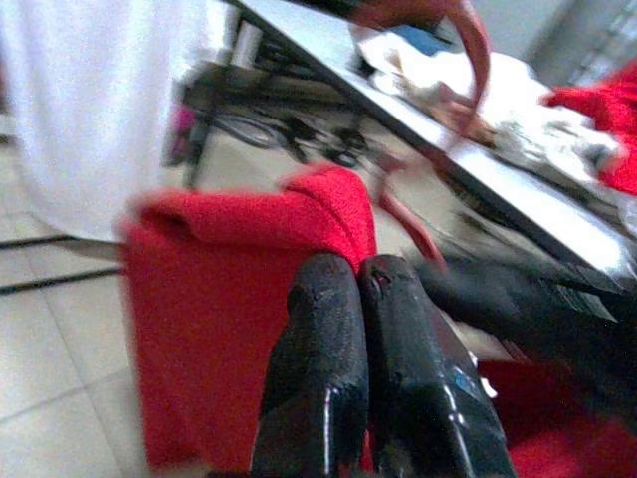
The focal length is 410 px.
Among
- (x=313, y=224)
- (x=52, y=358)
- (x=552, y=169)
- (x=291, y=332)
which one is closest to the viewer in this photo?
(x=291, y=332)

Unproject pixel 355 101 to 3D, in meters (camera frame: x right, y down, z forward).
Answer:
(0.055, -0.216, 0.620)

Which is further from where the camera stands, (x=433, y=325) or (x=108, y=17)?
(x=108, y=17)

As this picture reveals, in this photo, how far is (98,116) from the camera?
771 mm

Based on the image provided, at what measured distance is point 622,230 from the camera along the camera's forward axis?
0.602 metres

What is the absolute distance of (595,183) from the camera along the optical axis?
23.61 inches

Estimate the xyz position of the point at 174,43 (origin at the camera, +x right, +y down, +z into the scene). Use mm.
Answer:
(-251, -342, 690)

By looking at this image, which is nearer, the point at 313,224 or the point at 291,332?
the point at 291,332

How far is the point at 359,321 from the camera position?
0.226 ft

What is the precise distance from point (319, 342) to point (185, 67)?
770mm

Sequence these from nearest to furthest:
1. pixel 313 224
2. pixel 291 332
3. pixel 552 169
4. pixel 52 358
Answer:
pixel 291 332, pixel 313 224, pixel 552 169, pixel 52 358

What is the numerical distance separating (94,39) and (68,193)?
1.102ft

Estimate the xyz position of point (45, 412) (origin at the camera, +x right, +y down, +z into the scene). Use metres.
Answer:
(-0.515, 0.320, 0.755)

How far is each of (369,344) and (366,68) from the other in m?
0.680

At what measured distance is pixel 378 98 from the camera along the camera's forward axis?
0.613 m

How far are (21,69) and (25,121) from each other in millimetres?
100

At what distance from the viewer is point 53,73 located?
0.728m

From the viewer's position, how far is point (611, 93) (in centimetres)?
64.3

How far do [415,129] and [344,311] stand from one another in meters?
0.543

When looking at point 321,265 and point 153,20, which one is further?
point 153,20

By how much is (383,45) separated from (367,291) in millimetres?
660

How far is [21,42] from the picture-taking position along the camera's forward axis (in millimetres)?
691

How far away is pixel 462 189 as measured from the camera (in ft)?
1.814
